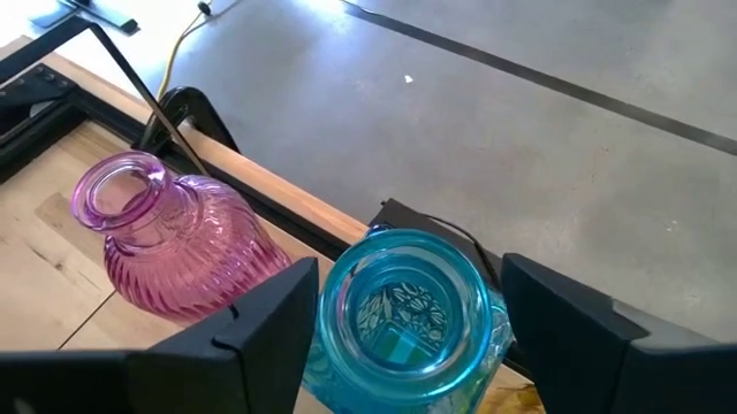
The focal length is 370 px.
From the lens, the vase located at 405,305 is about 11cm away.
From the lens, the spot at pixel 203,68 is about 168cm away.
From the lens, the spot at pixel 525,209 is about 127cm away.
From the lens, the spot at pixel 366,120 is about 149cm away.
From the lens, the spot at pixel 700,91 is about 148cm away.
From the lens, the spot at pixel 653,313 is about 109cm away.
